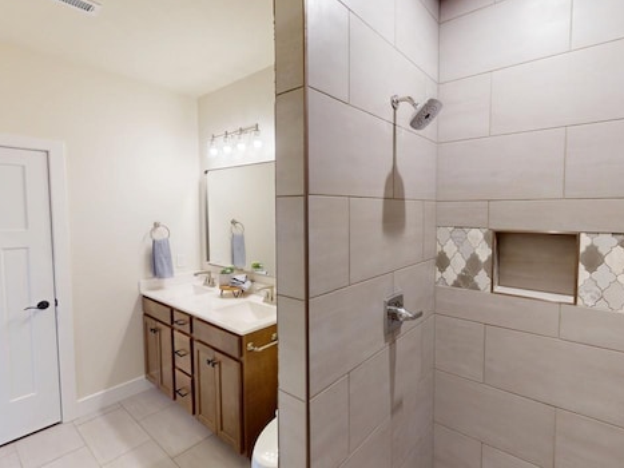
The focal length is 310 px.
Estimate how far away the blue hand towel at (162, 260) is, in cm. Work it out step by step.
Endpoints: (160, 238), (163, 278)
Real size ≈ 33.9 cm
Apparent size = √((163 − 160)² + (278 − 238)²) = 40 px
Depth = focal length × real size ÷ apparent size = 310 × 33.9 ÷ 40 = 262.7 cm
